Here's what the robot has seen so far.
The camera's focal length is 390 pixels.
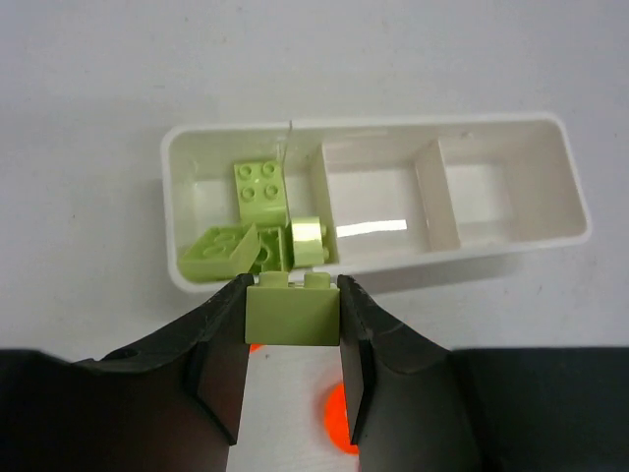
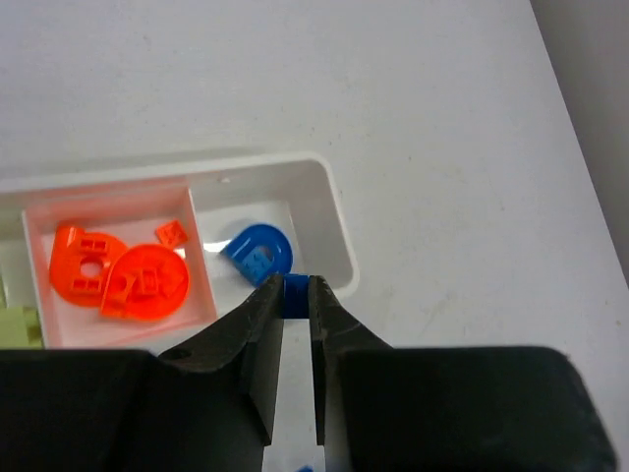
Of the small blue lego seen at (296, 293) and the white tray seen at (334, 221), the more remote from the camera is the white tray.
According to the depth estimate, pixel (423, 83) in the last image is 0.40 meters from the camera.
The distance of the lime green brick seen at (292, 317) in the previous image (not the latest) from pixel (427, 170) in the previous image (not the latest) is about 0.20 meters.
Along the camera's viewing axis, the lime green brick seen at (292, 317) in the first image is 0.13 meters out.
